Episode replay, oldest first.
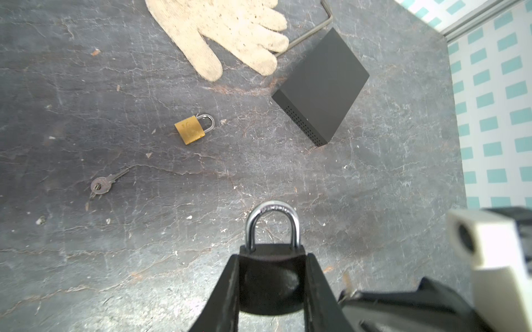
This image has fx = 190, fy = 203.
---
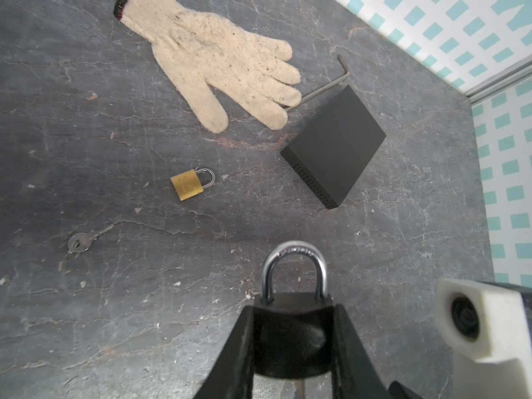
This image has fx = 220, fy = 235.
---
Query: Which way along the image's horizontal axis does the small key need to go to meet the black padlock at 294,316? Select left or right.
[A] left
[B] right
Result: B
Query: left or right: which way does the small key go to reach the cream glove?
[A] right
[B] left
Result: A
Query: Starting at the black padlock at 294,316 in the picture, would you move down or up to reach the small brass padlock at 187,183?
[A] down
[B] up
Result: B
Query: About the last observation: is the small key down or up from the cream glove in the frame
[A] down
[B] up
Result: A
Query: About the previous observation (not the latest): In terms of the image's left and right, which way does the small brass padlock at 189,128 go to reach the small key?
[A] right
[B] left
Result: B
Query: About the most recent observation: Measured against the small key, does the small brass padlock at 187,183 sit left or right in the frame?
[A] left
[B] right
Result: B
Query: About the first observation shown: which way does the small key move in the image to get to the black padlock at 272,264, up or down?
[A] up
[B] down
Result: B
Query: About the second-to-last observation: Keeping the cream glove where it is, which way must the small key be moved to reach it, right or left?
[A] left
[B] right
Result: B
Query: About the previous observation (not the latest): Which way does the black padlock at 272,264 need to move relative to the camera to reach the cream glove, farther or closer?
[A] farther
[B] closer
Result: A
